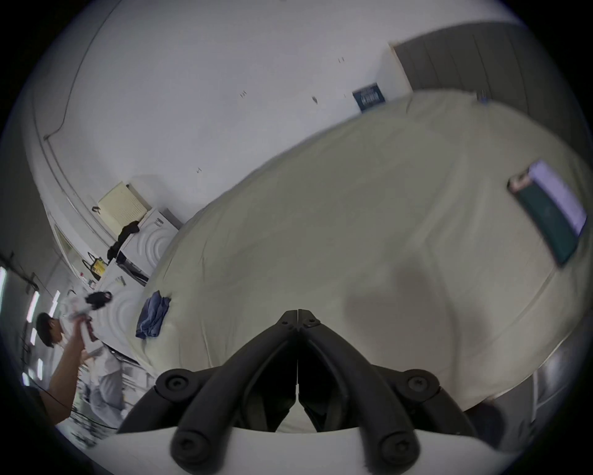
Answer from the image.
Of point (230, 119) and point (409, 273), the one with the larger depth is point (230, 119).
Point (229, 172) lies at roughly 118.7 cm from the camera.
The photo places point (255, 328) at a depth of 24.7 cm.
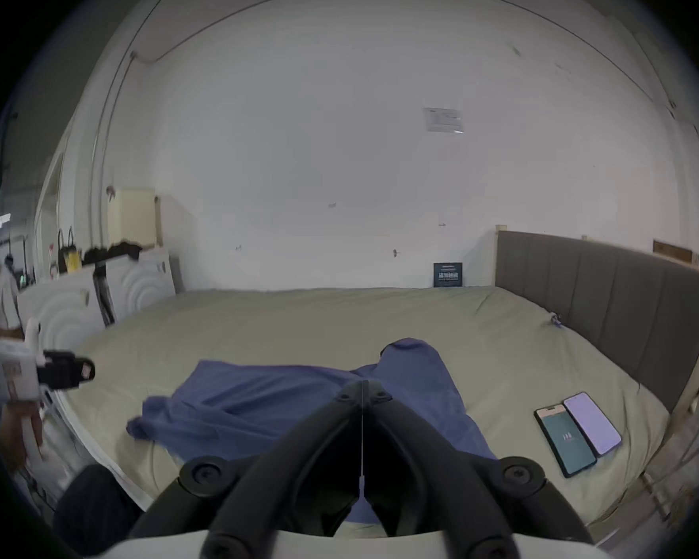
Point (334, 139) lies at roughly 112.8 cm from the camera.
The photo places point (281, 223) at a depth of 127.6 cm.
